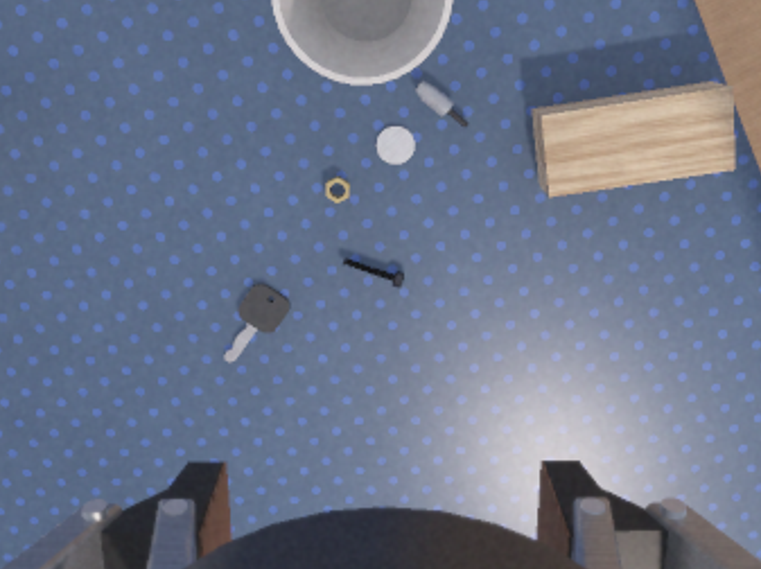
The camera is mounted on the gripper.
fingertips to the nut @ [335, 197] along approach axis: 291mm
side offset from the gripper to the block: 132mm right
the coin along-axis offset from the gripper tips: 295mm
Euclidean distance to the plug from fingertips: 293mm
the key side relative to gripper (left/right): left
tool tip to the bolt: 293mm
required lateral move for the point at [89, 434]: left
